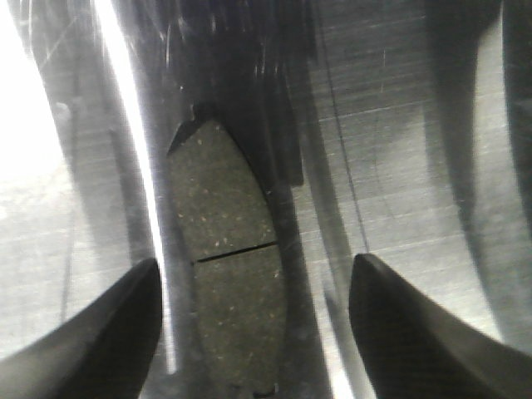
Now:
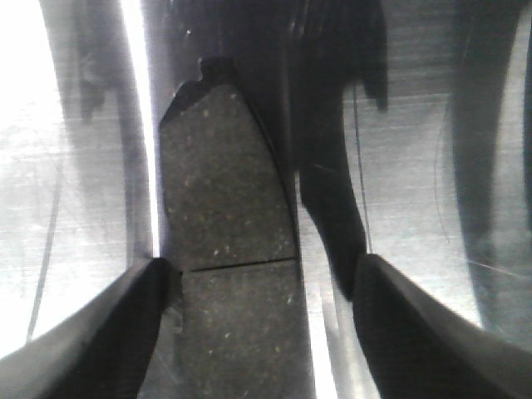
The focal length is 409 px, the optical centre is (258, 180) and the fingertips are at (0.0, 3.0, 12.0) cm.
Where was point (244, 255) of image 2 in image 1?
[238, 243]
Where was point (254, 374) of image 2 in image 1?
[256, 338]
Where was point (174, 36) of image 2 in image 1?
[171, 91]
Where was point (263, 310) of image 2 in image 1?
[257, 285]
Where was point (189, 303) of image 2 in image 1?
[200, 286]
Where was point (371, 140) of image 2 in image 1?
[353, 145]
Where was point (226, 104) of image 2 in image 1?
[213, 133]
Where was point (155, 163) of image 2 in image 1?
[154, 186]
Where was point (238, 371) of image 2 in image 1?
[243, 337]
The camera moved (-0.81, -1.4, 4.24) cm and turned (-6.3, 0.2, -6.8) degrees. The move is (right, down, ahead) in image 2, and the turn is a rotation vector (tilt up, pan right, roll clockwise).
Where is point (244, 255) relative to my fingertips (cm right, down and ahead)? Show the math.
In image 1: (238, 243)
Lens distortion: small
Without the rotation = (238, 243) rotated by (6.3, -0.2, 6.8) degrees = (232, 195)
Parallax in y = 195 - 255 = -60 px
Pixels from centre = 195 - 180 = 15 px
Depth = (focal length * move down - pixels from centre * move ahead) / parallax = (409 * (-1.4) - 15 * 4.24) / (-60) = (-572.6 - 63.6) / (-60) = -636.2 / (-60) = 10.6 cm
Right of the camera = (x - centre x) * depth / focal length = (244 - 258) * 10.6 / 409 = -0.4 cm
Down from the camera = (y - centre y) * depth / focal length = (255 - 180) * 10.6 / 409 = 1.9 cm
Offset = (right, down, depth) - fingertips = (-0.4, 1.9, 10.6) - (0.0, 3.0, 12.0) = (-0.4, -1.1, -1.4) cm
Would the fingertips close on that exact spot? maybe
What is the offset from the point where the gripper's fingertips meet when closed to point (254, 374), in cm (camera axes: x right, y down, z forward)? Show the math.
In image 1: (256, 338)
Lens distortion: small
Without the rotation = (256, 338) rotated by (6.3, -0.2, 6.8) degrees = (239, 287)
Parallax in y = 287 - 374 = -87 px
Pixels from centre = 287 - 180 = 107 px
Depth = (focal length * move down - pixels from centre * move ahead) / parallax = (409 * (-1.4) - 107 * 4.24) / (-87) = (-572.6 - 453.68) / (-87) = -1026.28 / (-87) = 11.8 cm
Right of the camera = (x - centre x) * depth / focal length = (254 - 258) * 11.8 / 409 = -0.1 cm
Down from the camera = (y - centre y) * depth / focal length = (374 - 180) * 11.8 / 409 = 5.6 cm
Offset = (right, down, depth) - fingertips = (-0.1, 5.6, 11.8) - (0.0, 3.0, 12.0) = (-0.1, 2.6, -0.2) cm
Would the fingertips close on that exact spot? no
